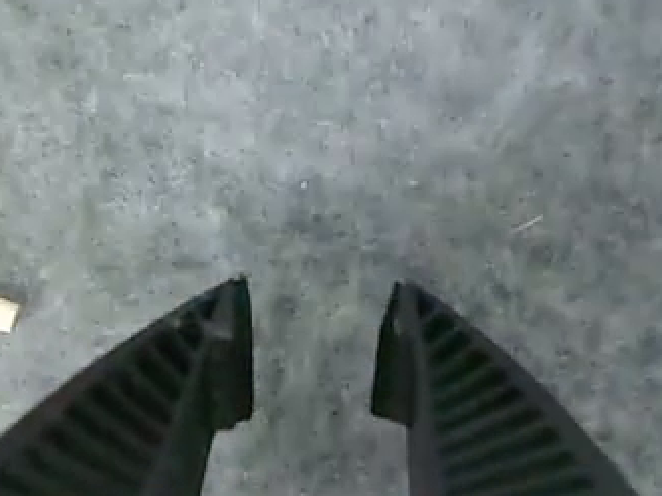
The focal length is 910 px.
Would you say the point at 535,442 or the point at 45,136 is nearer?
the point at 535,442

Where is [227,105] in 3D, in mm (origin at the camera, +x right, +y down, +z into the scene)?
(-17, -23, 147)

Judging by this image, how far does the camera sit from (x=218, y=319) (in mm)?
119

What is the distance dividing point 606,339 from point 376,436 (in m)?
0.041

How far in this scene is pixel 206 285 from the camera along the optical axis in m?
0.146

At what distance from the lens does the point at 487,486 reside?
3.70 inches

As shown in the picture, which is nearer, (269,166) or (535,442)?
(535,442)

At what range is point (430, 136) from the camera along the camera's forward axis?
150 millimetres

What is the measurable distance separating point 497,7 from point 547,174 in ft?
0.097

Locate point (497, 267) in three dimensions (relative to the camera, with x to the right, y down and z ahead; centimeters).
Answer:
(2.7, 0.3, 14.9)

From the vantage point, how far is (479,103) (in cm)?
15.1

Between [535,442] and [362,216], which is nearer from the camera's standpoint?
[535,442]

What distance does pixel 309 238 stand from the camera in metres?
0.147

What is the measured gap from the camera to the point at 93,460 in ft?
0.313

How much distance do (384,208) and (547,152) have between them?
29mm

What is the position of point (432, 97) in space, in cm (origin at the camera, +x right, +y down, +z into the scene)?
(1.7, -2.5, 15.0)

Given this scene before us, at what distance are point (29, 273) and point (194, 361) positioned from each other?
0.045 m

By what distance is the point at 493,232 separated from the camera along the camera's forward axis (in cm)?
15.0

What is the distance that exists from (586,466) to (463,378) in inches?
0.76

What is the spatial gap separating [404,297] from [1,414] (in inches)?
2.56

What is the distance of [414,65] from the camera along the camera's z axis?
15.0cm
